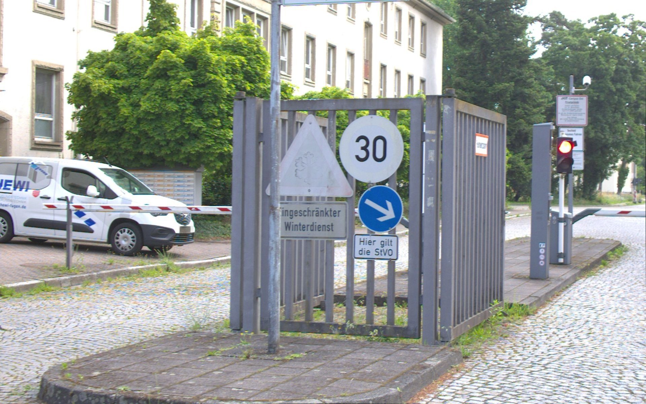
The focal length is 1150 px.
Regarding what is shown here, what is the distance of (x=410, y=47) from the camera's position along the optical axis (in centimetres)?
6397

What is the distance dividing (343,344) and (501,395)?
6.16ft

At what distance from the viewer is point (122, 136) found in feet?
89.0

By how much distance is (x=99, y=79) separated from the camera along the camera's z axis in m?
26.3

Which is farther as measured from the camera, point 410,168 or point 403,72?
point 403,72

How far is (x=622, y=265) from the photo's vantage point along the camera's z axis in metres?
21.8

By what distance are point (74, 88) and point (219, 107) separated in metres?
6.25

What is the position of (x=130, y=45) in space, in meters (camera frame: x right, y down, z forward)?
(-5.56, -4.42, 33.74)

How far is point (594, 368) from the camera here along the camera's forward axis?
9.38 metres

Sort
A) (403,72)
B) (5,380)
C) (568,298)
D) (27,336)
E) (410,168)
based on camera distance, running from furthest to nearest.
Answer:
(403,72) → (568,298) → (27,336) → (410,168) → (5,380)

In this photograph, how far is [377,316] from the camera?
41.2 ft

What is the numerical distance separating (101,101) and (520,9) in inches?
1875

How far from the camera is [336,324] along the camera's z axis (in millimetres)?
11988

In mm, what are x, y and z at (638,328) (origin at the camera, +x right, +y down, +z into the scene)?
(3379, 1371, 12250)

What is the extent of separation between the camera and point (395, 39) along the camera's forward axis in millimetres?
60986

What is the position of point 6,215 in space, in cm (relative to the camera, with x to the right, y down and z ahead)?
(-626, 35, 2298)

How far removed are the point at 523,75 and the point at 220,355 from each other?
62.1 metres

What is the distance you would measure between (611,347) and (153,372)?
189 inches

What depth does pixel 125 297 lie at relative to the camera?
1563 cm

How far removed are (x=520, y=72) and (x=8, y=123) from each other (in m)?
46.1

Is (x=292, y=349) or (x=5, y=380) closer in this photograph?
(x=5, y=380)

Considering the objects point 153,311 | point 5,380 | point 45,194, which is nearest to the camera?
point 5,380

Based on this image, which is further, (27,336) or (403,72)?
(403,72)
